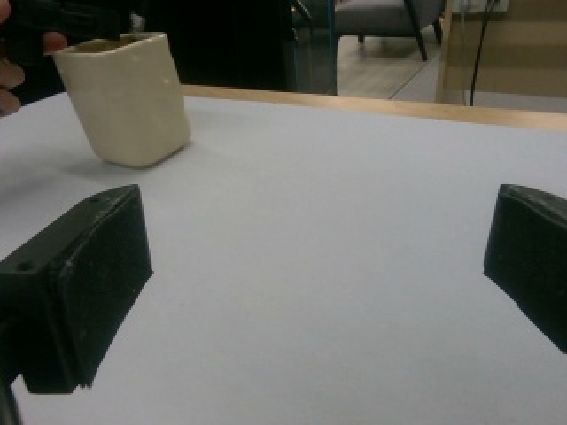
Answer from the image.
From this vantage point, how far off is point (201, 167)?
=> 37 cm
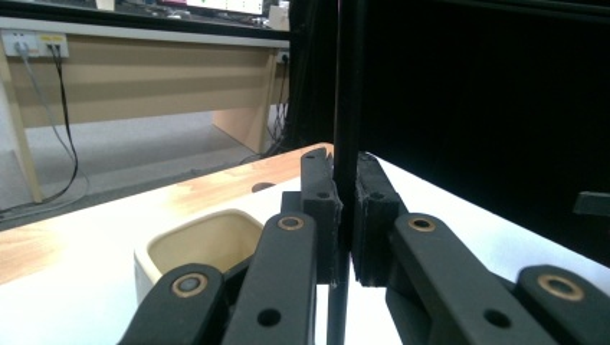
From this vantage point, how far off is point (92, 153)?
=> 180 cm
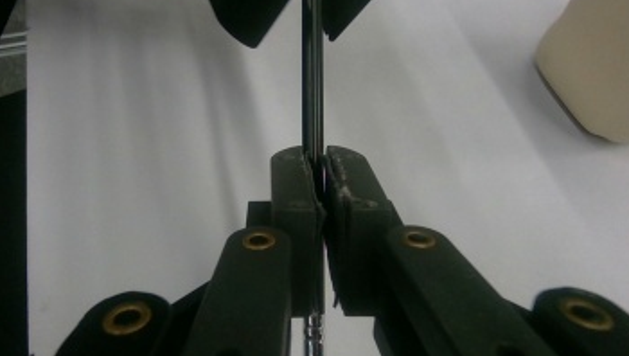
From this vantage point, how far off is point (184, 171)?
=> 20 cm
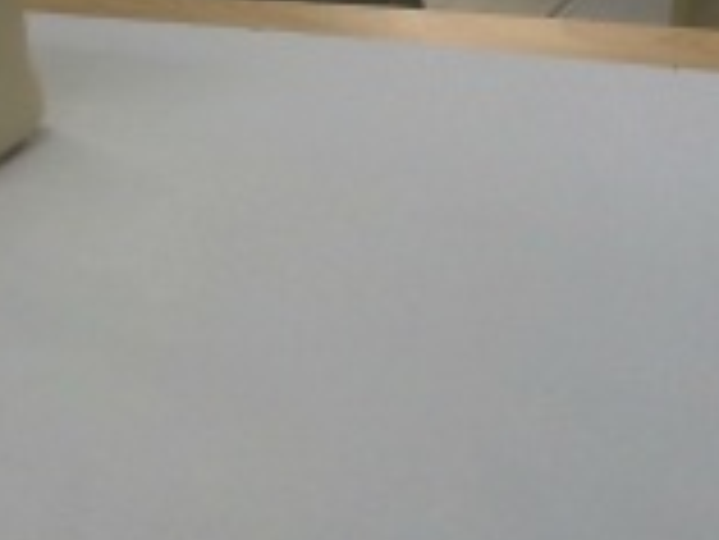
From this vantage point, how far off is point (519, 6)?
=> 267 cm
